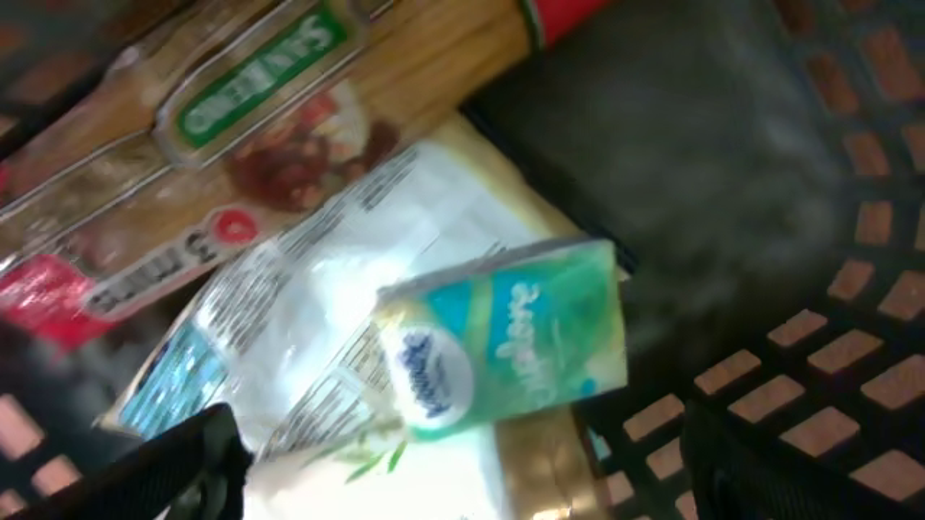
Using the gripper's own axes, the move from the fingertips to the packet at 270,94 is 6.5 centimeters to the left, 5.4 centimeters up and 9.5 centimeters forward.
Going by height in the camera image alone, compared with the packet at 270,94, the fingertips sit lower.
